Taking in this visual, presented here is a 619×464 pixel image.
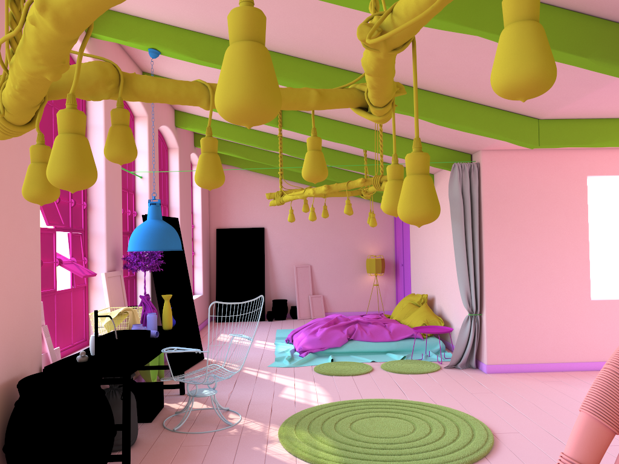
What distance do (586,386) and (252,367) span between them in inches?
168

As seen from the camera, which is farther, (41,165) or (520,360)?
(520,360)

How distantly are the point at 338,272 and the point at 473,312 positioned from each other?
602cm

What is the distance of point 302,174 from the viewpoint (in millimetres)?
2034

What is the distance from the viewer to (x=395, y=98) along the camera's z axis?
5.32 metres

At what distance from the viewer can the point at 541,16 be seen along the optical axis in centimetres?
331

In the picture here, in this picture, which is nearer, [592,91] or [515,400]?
[592,91]

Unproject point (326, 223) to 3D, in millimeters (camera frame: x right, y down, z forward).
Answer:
(404, -348, 13012)

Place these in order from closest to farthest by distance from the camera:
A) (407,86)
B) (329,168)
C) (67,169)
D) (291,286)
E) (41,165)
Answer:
(67,169)
(41,165)
(407,86)
(329,168)
(291,286)

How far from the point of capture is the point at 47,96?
1571 mm

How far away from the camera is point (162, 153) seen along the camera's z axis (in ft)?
30.4

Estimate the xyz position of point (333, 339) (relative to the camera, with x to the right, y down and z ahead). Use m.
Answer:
(0.38, 1.59, 8.37)

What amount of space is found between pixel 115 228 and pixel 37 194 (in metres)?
4.70

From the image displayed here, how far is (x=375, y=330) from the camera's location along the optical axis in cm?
858

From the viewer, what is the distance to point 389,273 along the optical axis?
42.8 feet

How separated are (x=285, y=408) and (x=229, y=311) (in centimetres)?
701

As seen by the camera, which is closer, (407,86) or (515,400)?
(407,86)

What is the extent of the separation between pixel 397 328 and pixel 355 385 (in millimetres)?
2279

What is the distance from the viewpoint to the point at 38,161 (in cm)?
156

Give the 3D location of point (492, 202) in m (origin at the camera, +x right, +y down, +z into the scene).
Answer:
(2.41, -0.47, 7.05)

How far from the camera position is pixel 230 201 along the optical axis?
42.5 feet

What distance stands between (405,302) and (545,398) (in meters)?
4.08

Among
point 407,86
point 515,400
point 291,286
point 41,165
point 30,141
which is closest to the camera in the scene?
point 41,165
